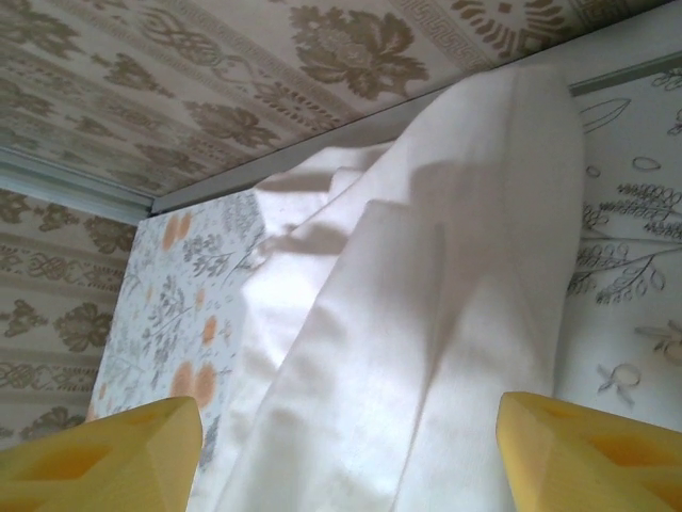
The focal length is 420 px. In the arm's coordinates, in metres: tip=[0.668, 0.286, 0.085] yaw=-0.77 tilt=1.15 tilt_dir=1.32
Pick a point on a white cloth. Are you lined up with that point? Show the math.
White cloth: at (451, 319)
Spot straight below the gripper: (431, 421)
Error right in the image ≈ 0.012 m
Error up in the image ≈ 0.025 m
Image right, in the arm's axes = (cos(yaw), sin(yaw)) = (cos(-0.77), sin(-0.77)) = (0.718, -0.696)
Image up, in the arm's axes = (-sin(yaw), cos(yaw)) = (0.696, 0.718)
Move = error right × image right + error up × image up = 0.012 × (0.718, -0.696) + 0.025 × (0.696, 0.718) = (0.026, 0.010) m
Goal = tip + move = (0.668, 0.286) + (0.026, 0.010) = (0.694, 0.296) m
Distance to move = √(0.026² + 0.010²) = 0.028 m
Lined up (within 0.02 m)? 0.028 ≥ 0.02, so no
